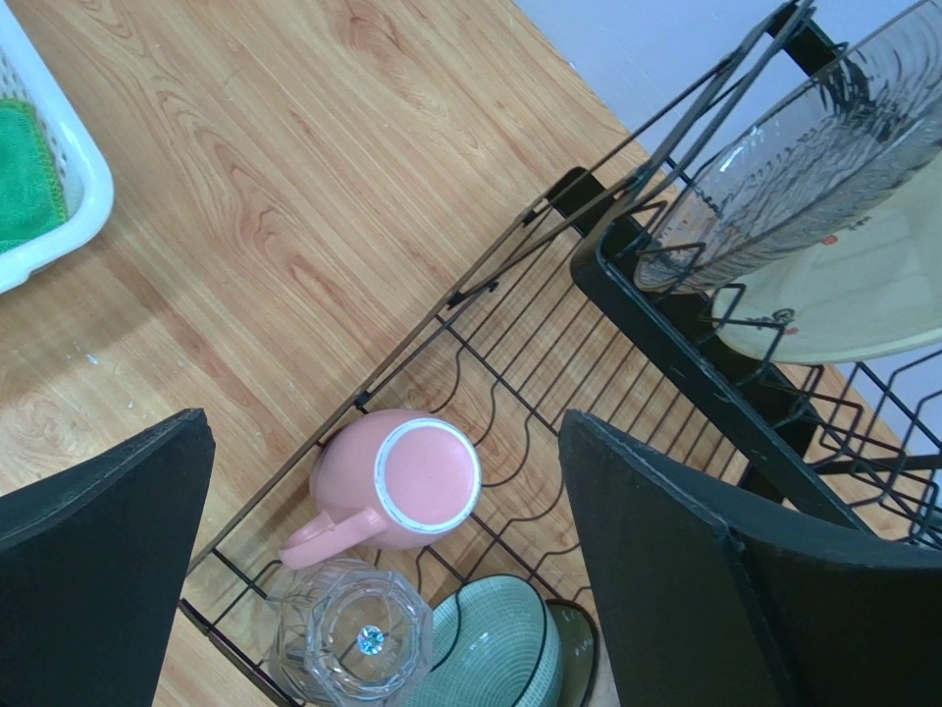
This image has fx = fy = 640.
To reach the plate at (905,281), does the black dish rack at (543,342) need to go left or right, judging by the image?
right
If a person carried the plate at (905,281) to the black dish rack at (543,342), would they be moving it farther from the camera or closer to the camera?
farther
